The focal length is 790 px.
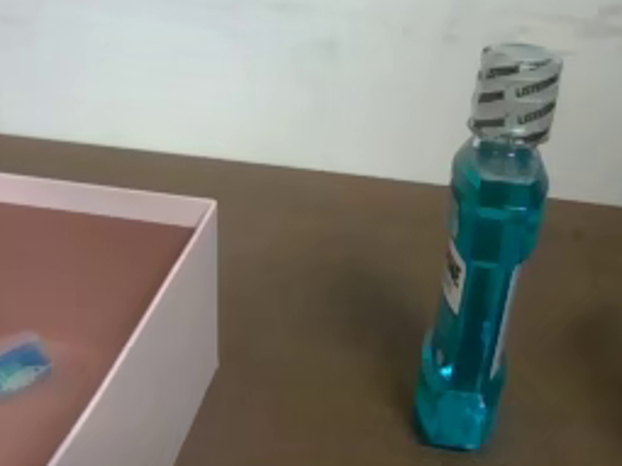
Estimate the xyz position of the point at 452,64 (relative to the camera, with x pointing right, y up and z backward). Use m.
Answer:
(0.105, 0.124, -0.582)

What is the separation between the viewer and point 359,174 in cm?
63.3

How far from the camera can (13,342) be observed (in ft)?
1.33

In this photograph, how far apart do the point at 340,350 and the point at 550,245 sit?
0.665 ft

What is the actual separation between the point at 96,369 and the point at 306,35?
1.007 feet

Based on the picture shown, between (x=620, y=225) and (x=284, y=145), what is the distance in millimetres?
266

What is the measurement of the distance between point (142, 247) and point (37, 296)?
67 millimetres

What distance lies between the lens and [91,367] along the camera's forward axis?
0.40m

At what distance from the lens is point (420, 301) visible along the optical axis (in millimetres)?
468

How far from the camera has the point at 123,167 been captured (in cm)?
62.2

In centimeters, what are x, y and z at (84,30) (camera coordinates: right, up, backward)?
(-17.1, 15.3, -61.6)

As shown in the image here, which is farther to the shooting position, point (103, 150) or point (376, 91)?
point (103, 150)

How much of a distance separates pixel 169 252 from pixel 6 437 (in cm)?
10.7

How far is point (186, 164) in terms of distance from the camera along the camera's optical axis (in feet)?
2.08

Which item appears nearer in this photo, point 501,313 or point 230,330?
point 501,313

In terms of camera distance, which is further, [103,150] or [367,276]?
[103,150]

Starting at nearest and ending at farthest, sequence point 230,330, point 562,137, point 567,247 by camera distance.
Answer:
point 230,330, point 567,247, point 562,137

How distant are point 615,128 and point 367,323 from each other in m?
0.27

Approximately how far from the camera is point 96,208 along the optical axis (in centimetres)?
36.8

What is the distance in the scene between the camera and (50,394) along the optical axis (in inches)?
14.89

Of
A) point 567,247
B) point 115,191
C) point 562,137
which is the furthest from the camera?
point 562,137

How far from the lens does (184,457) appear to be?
0.34 meters

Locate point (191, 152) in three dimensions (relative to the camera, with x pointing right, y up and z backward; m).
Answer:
(-0.095, 0.064, -0.648)
